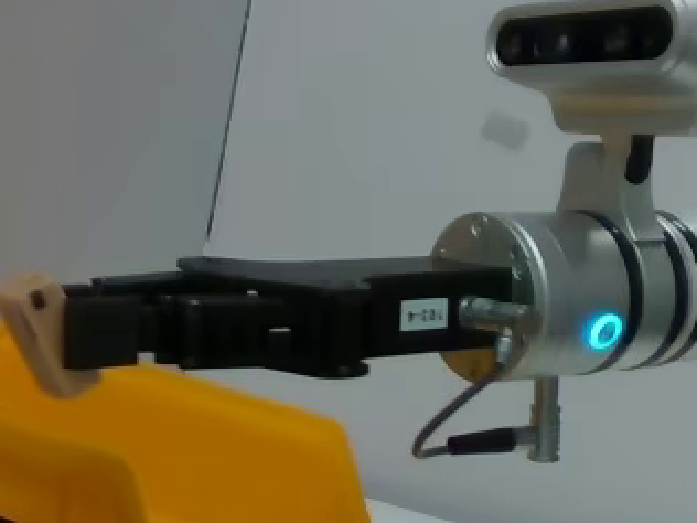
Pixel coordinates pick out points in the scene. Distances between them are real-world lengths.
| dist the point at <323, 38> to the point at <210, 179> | 12.8 centimetres |
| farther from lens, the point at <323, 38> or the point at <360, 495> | the point at <323, 38> |
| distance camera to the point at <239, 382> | 98.9 centimetres |
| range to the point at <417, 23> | 93.3 centimetres |
